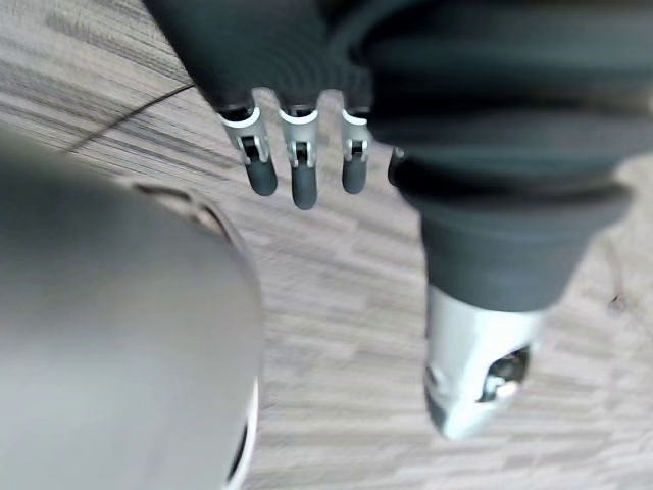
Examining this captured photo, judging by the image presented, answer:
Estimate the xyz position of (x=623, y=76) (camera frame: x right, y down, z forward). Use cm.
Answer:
(7.3, -4.5, 7.6)

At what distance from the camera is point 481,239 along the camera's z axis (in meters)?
0.115

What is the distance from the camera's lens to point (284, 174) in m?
0.615

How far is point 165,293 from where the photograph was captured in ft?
0.387

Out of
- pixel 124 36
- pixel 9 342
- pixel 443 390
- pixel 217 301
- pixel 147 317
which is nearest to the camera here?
pixel 9 342

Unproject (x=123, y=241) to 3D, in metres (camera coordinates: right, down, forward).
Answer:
(-0.075, -0.004, 0.110)

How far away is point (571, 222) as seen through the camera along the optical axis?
0.334 feet

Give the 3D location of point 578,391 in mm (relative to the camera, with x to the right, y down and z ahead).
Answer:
(867, 491, 1091)

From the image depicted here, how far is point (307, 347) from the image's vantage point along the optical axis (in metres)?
0.626

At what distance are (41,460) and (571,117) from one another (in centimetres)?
17.1

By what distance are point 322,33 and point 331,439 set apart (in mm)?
729

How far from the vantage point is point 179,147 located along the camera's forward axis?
0.540m

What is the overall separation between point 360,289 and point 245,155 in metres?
0.565

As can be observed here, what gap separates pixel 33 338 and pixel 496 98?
5.37 inches

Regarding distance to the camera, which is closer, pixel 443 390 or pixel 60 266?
pixel 60 266

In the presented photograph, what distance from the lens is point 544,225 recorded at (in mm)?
103

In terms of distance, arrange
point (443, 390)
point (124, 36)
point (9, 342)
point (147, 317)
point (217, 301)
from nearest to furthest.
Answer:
1. point (9, 342)
2. point (147, 317)
3. point (217, 301)
4. point (443, 390)
5. point (124, 36)

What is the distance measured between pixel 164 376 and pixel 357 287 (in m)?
0.581

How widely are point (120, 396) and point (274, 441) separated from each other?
580mm

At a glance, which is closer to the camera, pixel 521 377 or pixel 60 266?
pixel 60 266

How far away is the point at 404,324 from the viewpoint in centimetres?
73.9

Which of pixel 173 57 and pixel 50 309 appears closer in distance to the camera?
pixel 50 309

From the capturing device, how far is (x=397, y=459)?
716 millimetres
